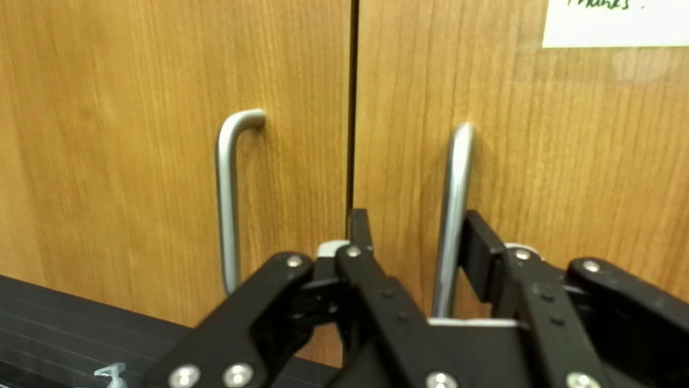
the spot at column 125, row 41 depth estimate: 21.6 cm
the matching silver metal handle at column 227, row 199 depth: 18.1 cm
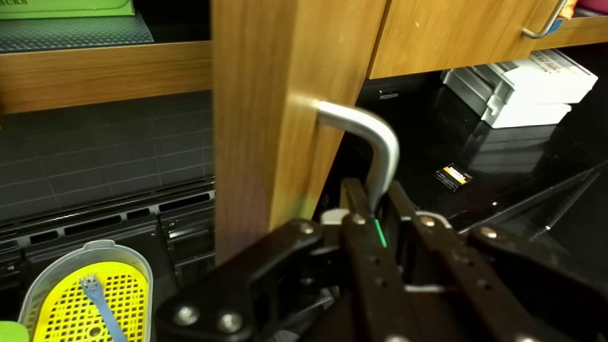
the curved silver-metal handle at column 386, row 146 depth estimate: 14.3 cm
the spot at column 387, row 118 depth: 85.7 cm
